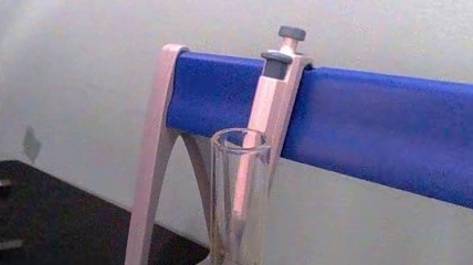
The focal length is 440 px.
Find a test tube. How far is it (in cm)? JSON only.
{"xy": [251, 158], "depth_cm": 10.9}
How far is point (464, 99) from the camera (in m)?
0.240
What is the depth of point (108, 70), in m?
0.613
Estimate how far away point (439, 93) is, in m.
0.249
